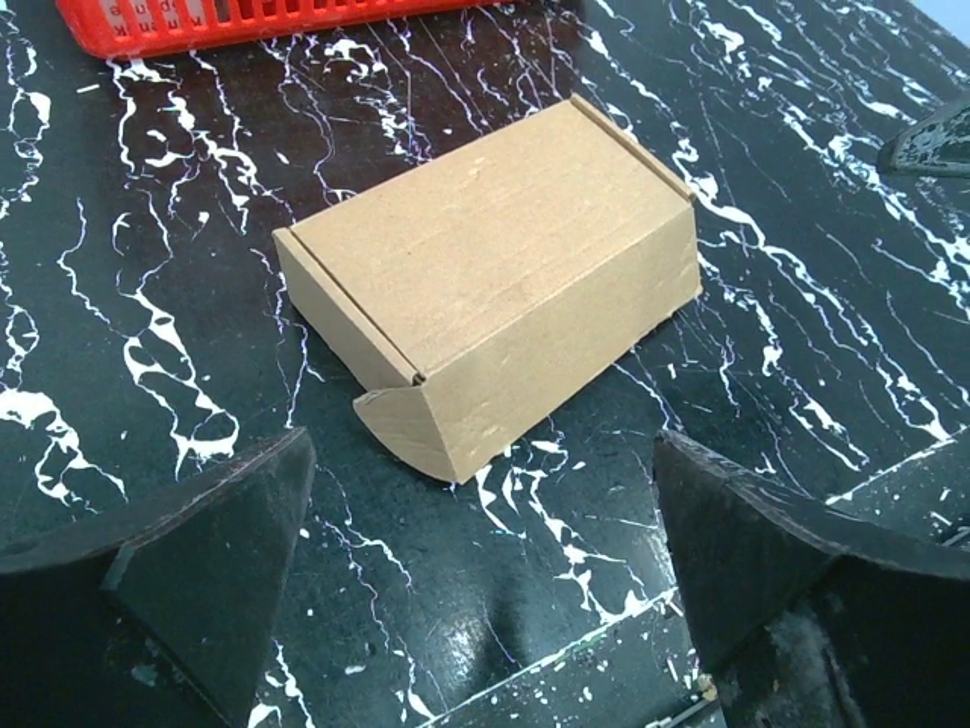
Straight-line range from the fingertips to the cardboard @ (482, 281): 11.1 cm.
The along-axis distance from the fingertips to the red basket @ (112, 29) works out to 27.1 cm.
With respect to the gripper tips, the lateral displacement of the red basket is 20.8 cm left.
